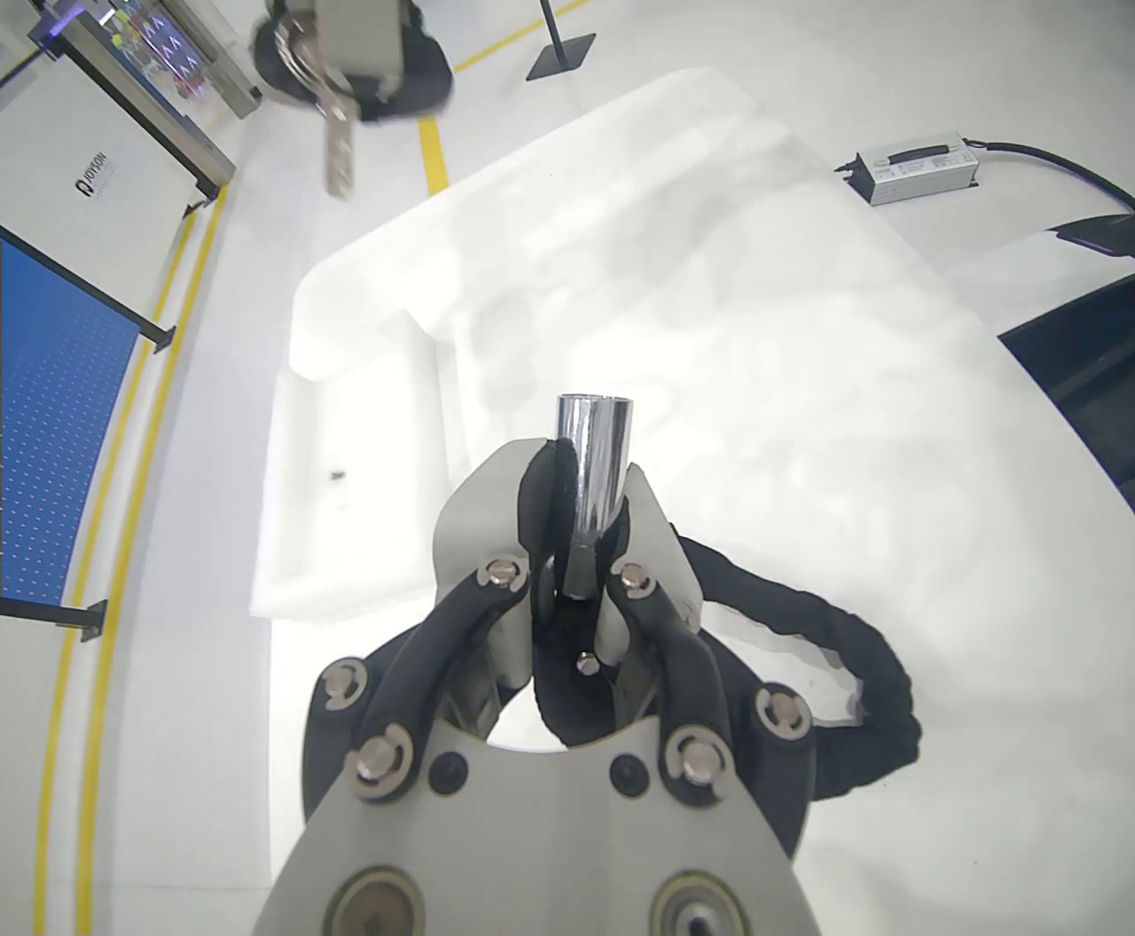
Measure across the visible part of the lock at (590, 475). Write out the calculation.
Real size ≈ 4.9 cm
Endpoints: (582, 599), (596, 395)
Size in pixels = √((596 - 582)² + (599 - 395)²) = 204 px
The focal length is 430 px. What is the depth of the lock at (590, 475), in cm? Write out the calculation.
Depth = focal length × real size / size in pixels = 430 × 4.9 / 204 = 10.3 cm
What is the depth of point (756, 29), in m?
1.49
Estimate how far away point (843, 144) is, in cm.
113.3
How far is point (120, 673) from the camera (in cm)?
135.7
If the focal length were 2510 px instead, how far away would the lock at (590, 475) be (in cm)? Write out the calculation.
Depth = focal length × real size / size in pixels = 2510 × 4.9 / 204 = 60.3 cm
